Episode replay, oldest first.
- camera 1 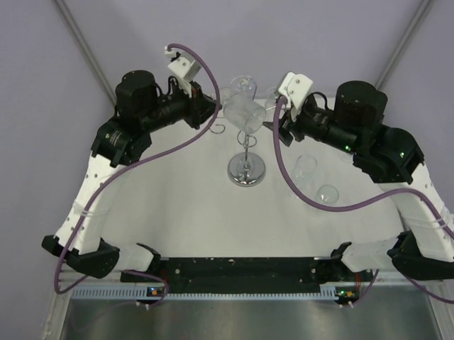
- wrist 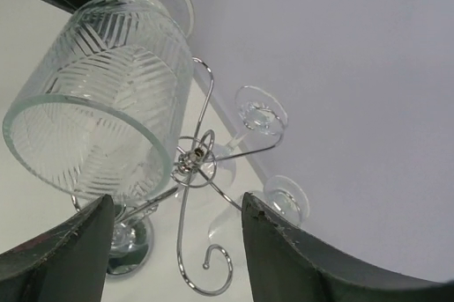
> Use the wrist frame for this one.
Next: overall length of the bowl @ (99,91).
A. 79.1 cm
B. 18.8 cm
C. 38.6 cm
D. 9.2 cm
D. 9.2 cm
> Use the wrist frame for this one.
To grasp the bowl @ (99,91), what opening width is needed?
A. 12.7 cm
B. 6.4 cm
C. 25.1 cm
B. 6.4 cm
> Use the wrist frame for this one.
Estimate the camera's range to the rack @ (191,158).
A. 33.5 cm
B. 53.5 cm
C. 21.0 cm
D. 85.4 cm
A. 33.5 cm
